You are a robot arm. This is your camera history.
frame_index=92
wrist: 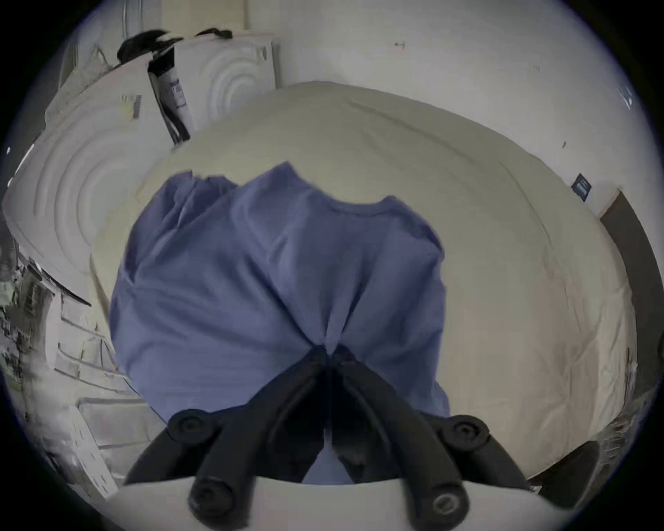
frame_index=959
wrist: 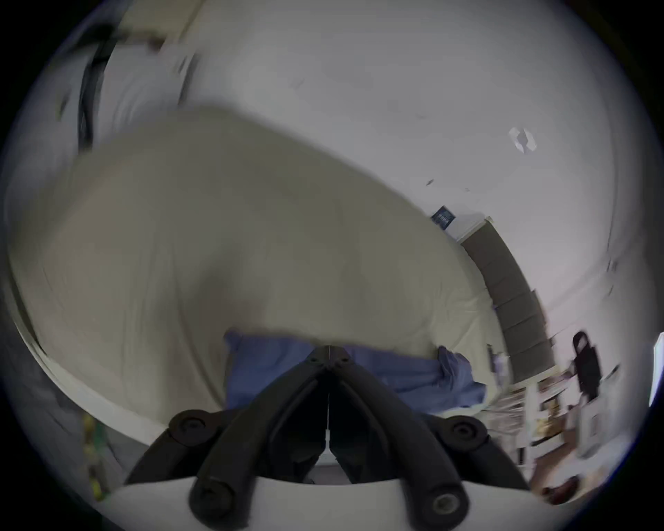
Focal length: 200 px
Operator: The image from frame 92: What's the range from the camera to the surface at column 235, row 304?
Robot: approx. 156 mm
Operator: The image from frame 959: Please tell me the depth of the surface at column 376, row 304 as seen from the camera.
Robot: approx. 397 mm
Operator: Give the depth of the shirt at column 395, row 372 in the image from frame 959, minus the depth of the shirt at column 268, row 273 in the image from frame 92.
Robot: 145 mm
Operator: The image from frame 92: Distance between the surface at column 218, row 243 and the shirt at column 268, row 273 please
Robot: approx. 72 mm
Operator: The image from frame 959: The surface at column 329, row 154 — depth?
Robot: approx. 733 mm
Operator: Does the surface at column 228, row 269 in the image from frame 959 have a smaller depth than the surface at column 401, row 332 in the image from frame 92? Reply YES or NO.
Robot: NO
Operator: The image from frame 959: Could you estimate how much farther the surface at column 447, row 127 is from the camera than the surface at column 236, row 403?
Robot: approx. 635 mm
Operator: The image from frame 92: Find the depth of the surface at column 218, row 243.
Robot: approx. 184 mm
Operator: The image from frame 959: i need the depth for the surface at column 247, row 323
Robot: approx. 236 mm
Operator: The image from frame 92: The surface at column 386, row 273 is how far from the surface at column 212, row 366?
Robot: approx. 172 mm
